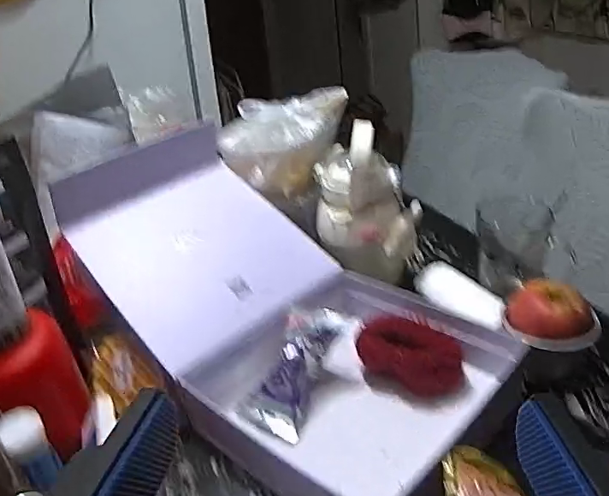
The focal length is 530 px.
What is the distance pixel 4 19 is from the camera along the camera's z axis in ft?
2.92

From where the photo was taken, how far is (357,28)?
296.4 centimetres

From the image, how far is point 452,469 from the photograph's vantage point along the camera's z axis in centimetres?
32.8

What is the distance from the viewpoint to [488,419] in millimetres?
394

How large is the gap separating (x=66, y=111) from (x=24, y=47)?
1.509ft

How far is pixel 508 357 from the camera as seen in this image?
0.45 metres

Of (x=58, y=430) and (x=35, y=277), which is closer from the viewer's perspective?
(x=58, y=430)

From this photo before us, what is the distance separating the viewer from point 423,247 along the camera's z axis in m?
0.72

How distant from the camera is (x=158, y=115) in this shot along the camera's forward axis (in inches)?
33.37

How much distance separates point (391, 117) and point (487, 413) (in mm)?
2435

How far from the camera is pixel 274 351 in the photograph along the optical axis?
515 mm

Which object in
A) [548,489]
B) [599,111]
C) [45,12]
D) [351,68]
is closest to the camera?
[548,489]

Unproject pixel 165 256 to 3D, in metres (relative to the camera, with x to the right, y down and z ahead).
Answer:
(-0.143, 0.009, 0.527)

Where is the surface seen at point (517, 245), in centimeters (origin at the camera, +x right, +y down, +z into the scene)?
(21.9, -0.3, 51.0)

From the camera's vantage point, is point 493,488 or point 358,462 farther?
point 358,462

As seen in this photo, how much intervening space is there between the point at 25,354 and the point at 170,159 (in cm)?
32.0

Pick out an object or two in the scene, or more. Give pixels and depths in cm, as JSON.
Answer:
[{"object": "open lilac box", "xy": [387, 446], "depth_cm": 41.4}, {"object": "red bottle", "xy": [28, 369], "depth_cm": 33.0}, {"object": "teapot", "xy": [362, 224], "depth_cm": 56.4}, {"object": "red scrunchie", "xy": [410, 356], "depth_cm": 44.8}, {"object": "apple", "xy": [550, 309], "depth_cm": 42.5}, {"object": "purple foil packet", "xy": [289, 386], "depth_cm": 44.6}]

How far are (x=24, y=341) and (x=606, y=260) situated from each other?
2.259 feet
